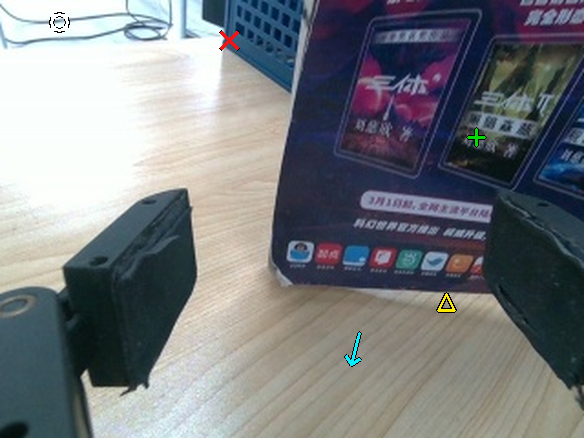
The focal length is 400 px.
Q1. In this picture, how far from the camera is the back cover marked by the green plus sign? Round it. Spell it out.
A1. Seventeen centimetres.

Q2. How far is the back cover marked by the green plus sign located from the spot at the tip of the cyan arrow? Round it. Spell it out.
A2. Thirteen centimetres.

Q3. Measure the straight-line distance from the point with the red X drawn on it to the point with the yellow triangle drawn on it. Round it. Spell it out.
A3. Thirty-nine centimetres.

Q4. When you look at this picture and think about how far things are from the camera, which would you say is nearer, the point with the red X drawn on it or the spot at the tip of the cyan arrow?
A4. The spot at the tip of the cyan arrow.

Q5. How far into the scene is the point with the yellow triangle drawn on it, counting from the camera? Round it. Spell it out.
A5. Twenty-four centimetres.

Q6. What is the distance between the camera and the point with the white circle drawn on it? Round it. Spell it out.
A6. One hundred eighty centimetres.

